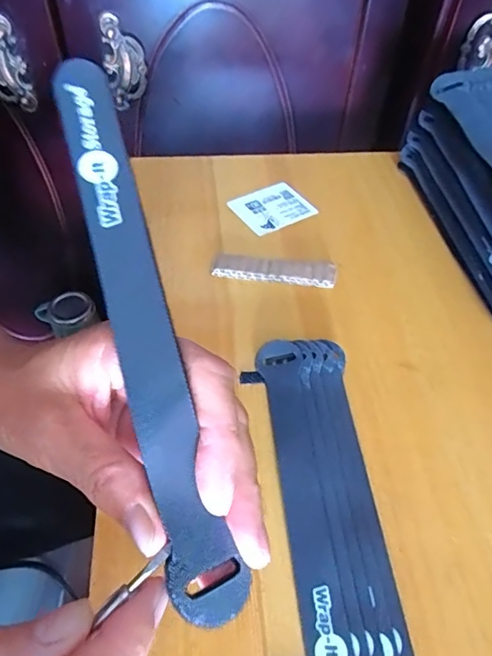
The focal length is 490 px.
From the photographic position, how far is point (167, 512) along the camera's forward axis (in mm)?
152

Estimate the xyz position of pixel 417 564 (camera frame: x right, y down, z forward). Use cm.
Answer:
(8.0, 11.0, 22.9)

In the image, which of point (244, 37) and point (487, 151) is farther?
point (244, 37)

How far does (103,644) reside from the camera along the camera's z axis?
129mm

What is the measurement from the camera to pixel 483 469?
10.27 inches

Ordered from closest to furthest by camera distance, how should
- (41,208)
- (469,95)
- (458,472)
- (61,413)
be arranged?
(61,413) → (458,472) → (469,95) → (41,208)

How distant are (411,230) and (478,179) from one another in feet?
0.21

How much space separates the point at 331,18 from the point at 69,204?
1.157 ft

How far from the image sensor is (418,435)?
0.28m

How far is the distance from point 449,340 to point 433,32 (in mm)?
376

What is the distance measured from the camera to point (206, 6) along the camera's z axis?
46.9 centimetres

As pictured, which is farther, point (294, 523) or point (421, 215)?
point (421, 215)

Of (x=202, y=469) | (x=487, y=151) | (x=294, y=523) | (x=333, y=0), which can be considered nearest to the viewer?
(x=202, y=469)

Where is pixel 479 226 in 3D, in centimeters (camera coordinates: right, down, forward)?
(16.3, -7.1, 34.3)

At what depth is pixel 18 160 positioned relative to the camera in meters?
0.55

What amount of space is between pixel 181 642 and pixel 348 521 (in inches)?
3.54

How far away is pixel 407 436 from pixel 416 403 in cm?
2.4

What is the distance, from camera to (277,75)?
0.51 metres

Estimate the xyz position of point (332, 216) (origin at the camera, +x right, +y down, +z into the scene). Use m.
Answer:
(0.071, -0.092, 0.403)

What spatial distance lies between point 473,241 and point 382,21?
306mm

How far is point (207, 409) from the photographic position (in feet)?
0.52

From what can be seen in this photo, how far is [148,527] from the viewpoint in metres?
0.15

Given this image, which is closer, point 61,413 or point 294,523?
point 61,413
